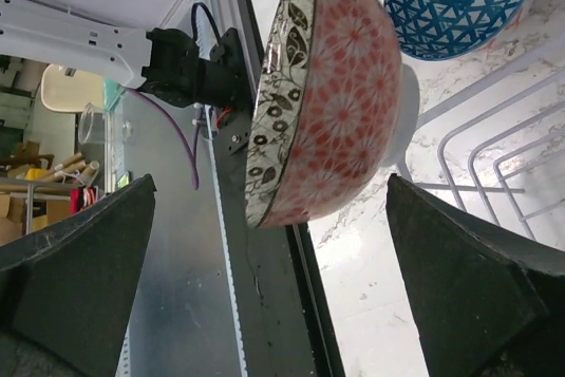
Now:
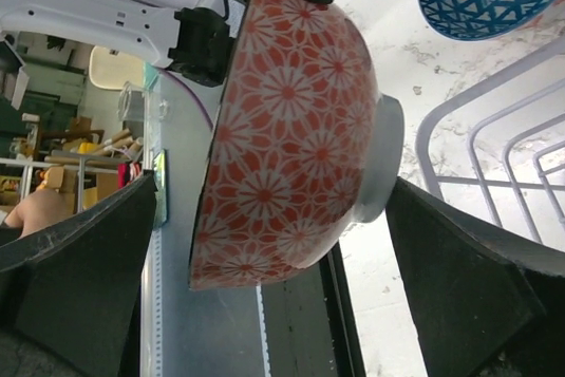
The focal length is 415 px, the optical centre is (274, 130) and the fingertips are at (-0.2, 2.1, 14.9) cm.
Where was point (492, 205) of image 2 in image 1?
[463, 207]
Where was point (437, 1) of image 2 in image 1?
[402, 25]
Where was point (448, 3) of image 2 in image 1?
[411, 27]
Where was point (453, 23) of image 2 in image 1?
[417, 45]
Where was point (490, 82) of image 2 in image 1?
[455, 98]
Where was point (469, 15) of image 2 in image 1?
[430, 37]
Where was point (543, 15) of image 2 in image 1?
[496, 38]
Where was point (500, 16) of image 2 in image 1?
[457, 38]
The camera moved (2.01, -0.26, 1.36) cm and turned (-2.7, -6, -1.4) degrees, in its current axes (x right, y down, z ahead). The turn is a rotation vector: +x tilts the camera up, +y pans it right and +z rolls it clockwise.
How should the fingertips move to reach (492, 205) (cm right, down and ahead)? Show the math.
Match in image 1: (463, 207)
Lens distortion: small
With the camera's turn undone = (463, 207) rotated by (2.7, 6, 1.4) degrees = (515, 196)
Disparity in x = 515 - 492 = 23 px
Pixels from centre = 515 - 274 = 241 px
Depth = (focal length × move right - pixels from centre × move ahead) / disparity = (415 × 2.01 - 241 × 1.36) / 23 = (834.15 - 327.76) / 23 = 506.39 / 23 = 22.0 cm
Right of the camera = (x - centre x) × depth / focal length = (492 - 274) × 22.0 / 415 = 11.6 cm
Down from the camera = (y - centre y) × depth / focal length = (205 - 130) × 22.0 / 415 = 4.0 cm
Offset = (right, down, depth) - fingertips = (11.6, 4.0, 22.0) - (-0.2, 2.1, 14.9) = (11.8, 1.9, 7.1) cm
Between the fingers? no
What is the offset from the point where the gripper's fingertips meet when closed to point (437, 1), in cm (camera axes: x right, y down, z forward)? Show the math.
Match in image 1: (402, 25)
Lens distortion: small
With the camera's turn undone = (402, 25) rotated by (2.7, 6, 1.4) degrees = (456, 3)
Disparity in x = 456 - 437 = 19 px
Pixels from centre = 456 - 274 = 182 px
Depth = (focal length × move right - pixels from centre × move ahead) / disparity = (415 × 2.01 - 182 × 1.36) / 19 = (834.15 - 247.52) / 19 = 586.63 / 19 = 30.9 cm
Right of the camera ≈ 12.2 cm
Down from the camera ≈ -9.7 cm
Offset = (right, down, depth) - fingertips = (12.2, -9.7, 30.9) - (-0.2, 2.1, 14.9) = (12.4, -11.8, 16.0) cm
Between the fingers? no
